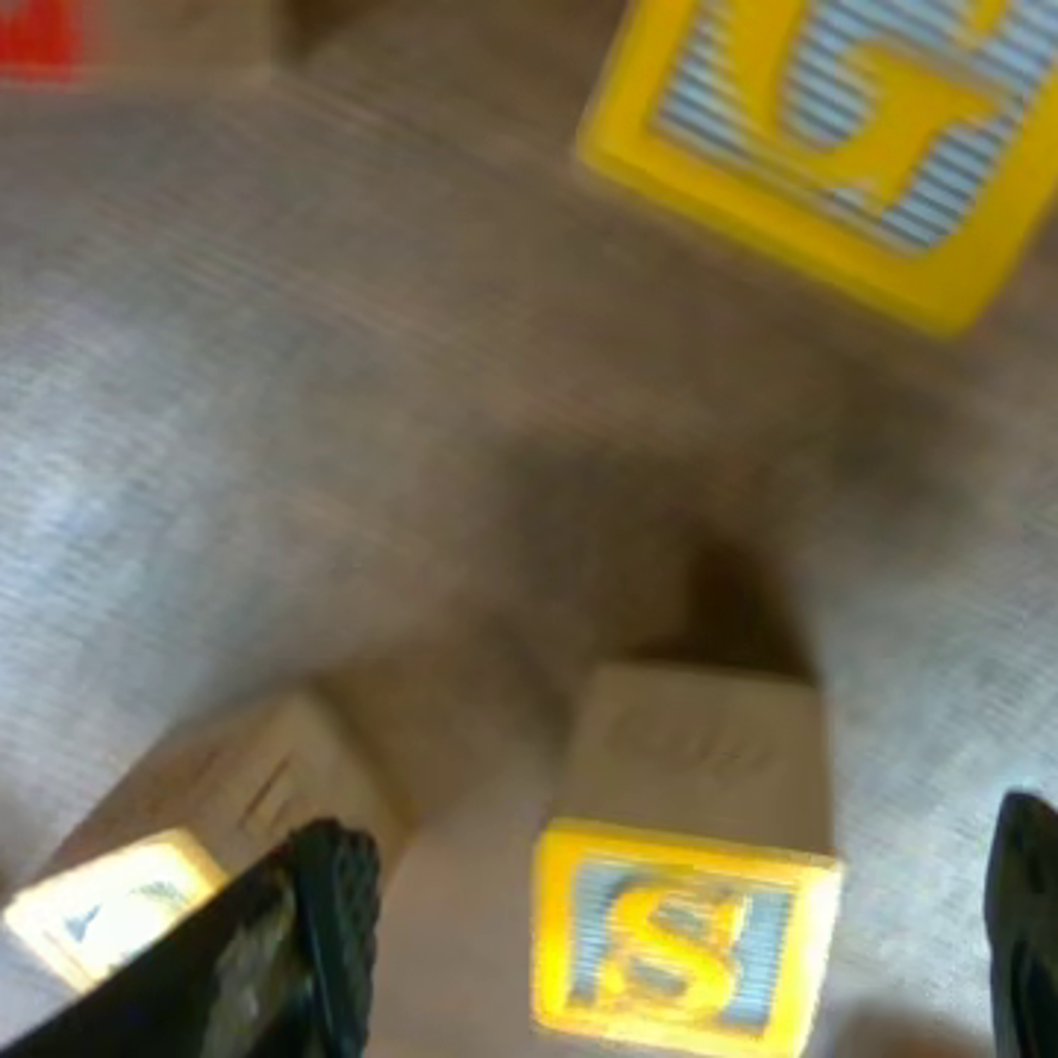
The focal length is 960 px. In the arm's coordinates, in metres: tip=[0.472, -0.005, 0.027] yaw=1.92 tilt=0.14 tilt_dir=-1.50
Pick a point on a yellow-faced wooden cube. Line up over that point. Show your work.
Yellow-faced wooden cube: at (689, 871)
Going straight down, the gripper lands at: (640, 856)
Offset right in the picture ≈ 0.005 m
Offset up in the picture ≈ -0.001 m
Picture right, in the arm's axes = (cos(yaw), sin(yaw)) = (cos(1.92), sin(1.92)) = (-0.342, 0.940)
Picture up, in the arm's axes = (-sin(yaw), cos(yaw)) = (-0.940, -0.342)
Move = offset right × picture right + offset up × picture up = 0.005 × (-0.342, 0.940) + (-0.001) × (-0.940, -0.342) = (-0.001, 0.005) m
New position = tip + move = (0.472, -0.005) + (-0.001, 0.005) = (0.471, 0.000) m
Length of the move = √((-0.001)² + 0.005²) = 0.005 m
Lined up already (within 0.02 m)? 0.005 < 0.02, so yes
